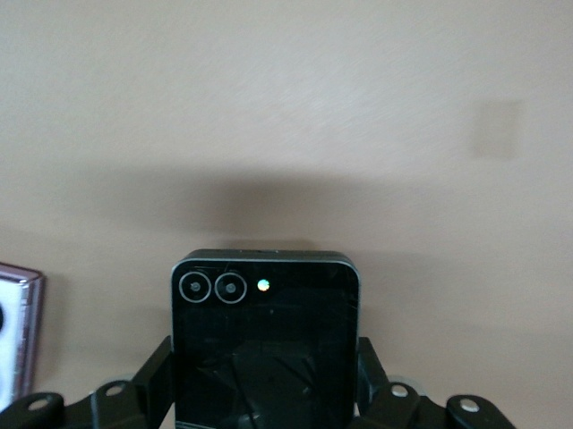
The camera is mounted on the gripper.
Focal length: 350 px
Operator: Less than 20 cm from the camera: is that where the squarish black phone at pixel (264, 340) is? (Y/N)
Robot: Y
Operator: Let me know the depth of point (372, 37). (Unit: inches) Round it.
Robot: 6 in
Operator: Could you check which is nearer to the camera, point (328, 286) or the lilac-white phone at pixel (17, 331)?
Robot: point (328, 286)
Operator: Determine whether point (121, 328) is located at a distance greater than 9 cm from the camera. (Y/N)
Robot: Y
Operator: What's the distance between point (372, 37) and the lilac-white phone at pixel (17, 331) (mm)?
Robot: 235 mm
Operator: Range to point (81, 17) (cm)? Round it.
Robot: 16 cm
